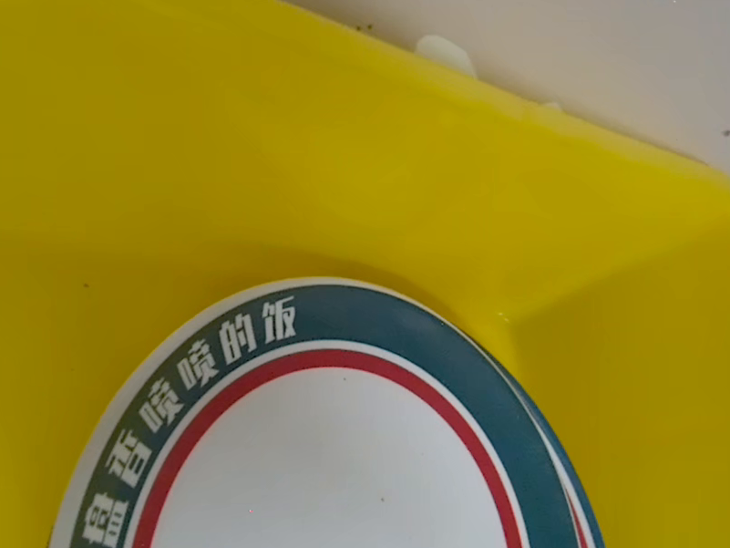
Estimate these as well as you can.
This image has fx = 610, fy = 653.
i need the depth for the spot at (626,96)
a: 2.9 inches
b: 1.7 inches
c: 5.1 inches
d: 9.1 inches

d

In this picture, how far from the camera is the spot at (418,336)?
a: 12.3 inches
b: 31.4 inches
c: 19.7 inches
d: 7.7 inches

d

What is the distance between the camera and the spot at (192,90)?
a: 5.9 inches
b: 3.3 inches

a

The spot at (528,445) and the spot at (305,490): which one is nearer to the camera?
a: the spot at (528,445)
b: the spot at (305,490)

b

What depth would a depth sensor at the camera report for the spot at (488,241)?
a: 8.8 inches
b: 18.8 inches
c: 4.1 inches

a

